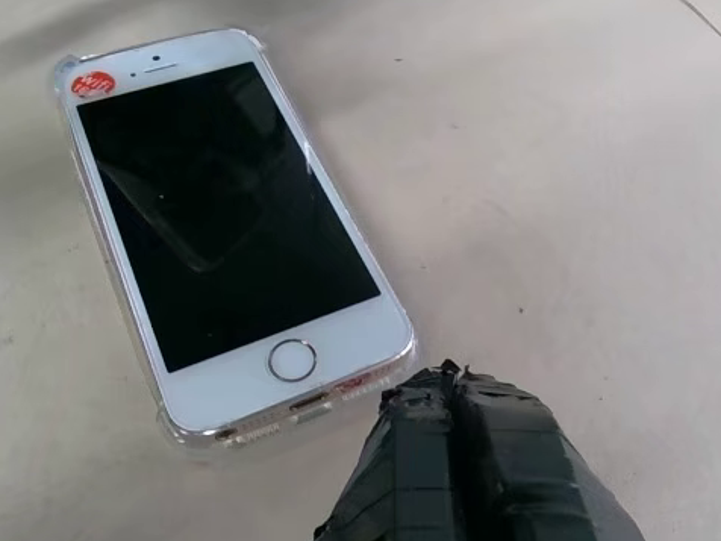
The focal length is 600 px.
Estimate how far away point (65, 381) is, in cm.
13.7
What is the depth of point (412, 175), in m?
0.172
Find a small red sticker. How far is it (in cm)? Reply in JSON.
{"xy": [88, 85], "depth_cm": 16.6}
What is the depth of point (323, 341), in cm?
13.7
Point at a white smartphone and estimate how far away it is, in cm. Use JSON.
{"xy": [264, 309], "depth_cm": 13.9}
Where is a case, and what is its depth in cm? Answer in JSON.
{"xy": [318, 403], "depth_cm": 13.7}
